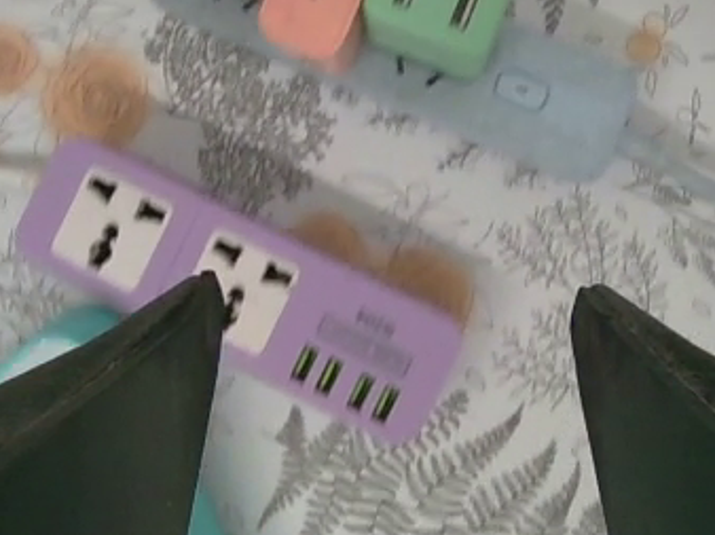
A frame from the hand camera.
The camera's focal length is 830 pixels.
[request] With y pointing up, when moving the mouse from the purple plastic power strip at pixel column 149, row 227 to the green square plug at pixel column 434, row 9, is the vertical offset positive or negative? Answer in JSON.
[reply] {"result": "positive"}
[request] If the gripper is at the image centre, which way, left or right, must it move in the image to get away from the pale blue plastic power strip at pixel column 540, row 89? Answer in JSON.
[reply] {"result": "left"}
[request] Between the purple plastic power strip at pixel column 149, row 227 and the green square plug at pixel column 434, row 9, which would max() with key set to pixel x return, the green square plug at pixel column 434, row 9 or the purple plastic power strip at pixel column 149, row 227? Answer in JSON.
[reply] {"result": "the green square plug"}
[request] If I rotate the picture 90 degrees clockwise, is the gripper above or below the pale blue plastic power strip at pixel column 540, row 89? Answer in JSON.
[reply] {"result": "above"}
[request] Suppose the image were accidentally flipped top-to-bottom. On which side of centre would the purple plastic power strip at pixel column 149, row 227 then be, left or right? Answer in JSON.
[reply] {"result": "left"}
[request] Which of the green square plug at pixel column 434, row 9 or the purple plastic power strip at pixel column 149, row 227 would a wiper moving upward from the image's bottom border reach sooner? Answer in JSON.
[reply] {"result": "the purple plastic power strip"}
